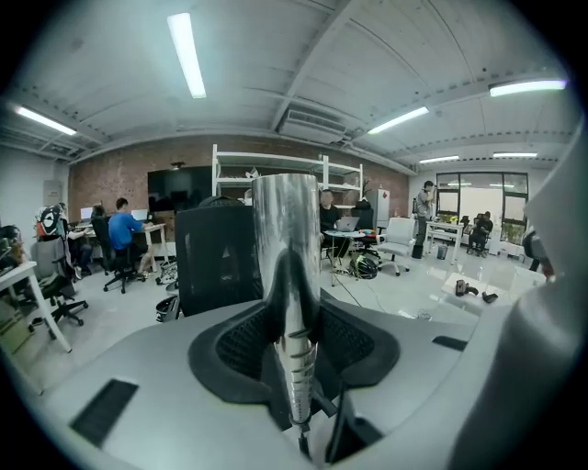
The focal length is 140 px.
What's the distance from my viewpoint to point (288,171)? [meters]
Roughly 3.055 meters
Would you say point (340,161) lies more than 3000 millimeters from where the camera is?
Yes
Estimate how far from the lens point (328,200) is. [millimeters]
Roughly 2097 millimeters
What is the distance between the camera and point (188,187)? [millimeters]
Roughly 2018 millimeters
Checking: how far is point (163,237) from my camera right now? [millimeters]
Roughly 2195 millimeters
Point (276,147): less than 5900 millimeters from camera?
Yes
